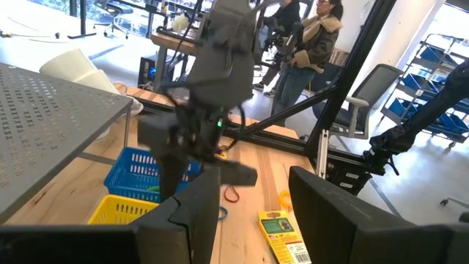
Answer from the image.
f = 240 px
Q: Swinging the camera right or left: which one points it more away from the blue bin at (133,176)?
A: right
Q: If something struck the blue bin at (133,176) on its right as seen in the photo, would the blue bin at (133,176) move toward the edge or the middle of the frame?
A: the edge
